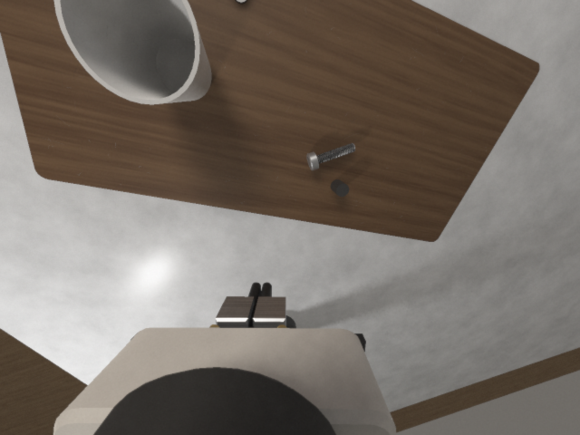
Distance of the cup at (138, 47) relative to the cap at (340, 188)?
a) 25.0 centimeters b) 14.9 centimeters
a
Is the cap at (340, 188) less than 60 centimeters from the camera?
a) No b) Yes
b
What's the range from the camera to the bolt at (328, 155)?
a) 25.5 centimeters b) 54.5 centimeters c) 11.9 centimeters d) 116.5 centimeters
a
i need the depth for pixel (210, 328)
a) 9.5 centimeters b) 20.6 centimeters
a
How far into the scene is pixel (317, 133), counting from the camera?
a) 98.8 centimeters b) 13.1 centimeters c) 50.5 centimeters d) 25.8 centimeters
d
